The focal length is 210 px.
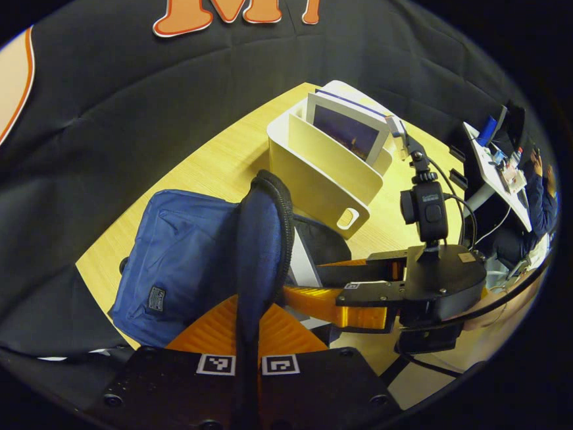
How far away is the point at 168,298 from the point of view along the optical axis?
0.867ft

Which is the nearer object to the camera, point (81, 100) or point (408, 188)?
point (81, 100)

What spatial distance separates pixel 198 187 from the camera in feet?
1.48

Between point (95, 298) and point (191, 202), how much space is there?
38.3 centimetres

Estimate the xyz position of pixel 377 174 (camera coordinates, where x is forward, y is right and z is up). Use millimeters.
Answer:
(345, 164, 79)

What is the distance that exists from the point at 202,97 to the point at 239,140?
173 millimetres

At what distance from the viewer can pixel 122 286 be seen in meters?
0.24

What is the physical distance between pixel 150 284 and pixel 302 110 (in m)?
0.47

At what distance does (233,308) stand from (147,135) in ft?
1.26

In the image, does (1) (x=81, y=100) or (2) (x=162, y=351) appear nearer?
(2) (x=162, y=351)

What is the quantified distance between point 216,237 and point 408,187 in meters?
0.51

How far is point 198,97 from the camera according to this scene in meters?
0.35

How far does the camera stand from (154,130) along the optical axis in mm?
317

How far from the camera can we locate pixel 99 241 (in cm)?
35.3

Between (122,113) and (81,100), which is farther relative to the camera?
(122,113)

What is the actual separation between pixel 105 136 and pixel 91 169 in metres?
0.07

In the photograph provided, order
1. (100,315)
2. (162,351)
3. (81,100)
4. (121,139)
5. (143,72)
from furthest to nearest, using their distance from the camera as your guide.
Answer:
1. (100,315)
2. (121,139)
3. (143,72)
4. (81,100)
5. (162,351)

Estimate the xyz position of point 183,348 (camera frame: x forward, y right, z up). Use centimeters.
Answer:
(6.6, -4.1, -6.8)

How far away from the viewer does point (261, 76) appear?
438 mm

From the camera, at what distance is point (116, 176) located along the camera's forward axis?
29.9cm

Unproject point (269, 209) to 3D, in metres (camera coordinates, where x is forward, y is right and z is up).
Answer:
(0.129, -0.010, 0.004)

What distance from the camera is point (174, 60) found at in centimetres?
22.5

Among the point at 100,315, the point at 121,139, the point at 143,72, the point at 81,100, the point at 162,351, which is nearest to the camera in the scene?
the point at 162,351
